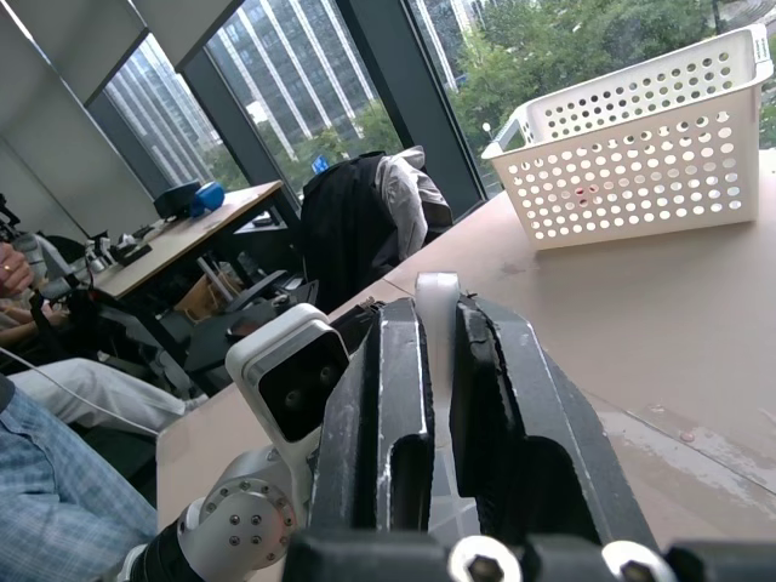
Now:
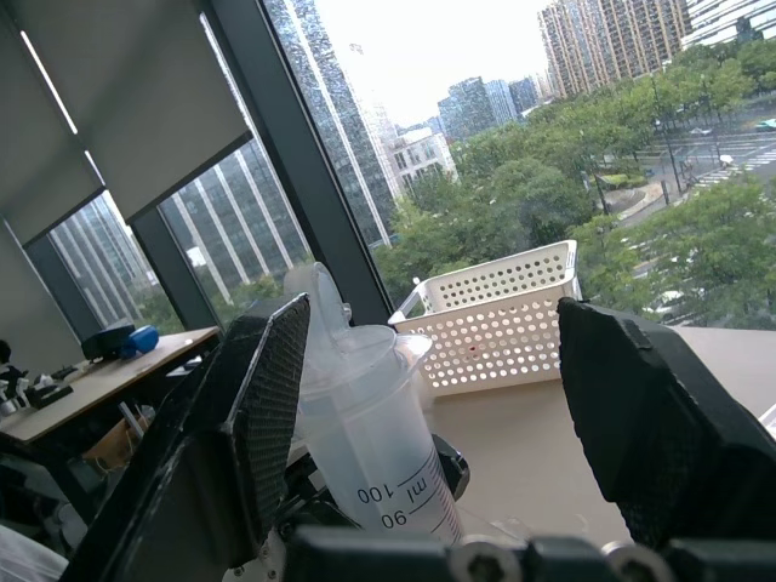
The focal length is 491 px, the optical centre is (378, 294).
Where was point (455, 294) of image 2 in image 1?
[565, 119]
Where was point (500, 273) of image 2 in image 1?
[632, 86]
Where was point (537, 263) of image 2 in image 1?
[692, 67]
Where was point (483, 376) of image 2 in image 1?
[604, 223]
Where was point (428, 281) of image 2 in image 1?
[530, 104]
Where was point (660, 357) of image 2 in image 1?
on the gripper
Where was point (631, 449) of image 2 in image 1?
on the gripper
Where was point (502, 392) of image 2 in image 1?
[628, 243]
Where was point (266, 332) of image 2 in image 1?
on the gripper
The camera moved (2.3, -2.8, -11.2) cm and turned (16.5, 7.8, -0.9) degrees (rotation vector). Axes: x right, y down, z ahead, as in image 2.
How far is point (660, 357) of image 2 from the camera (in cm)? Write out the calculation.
In image 1: it moves with the camera, so can't triangulate
Depth ≈ 7.0 cm
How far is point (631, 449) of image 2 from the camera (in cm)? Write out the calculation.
In image 1: it moves with the camera, so can't triangulate
Depth ≈ 7.2 cm
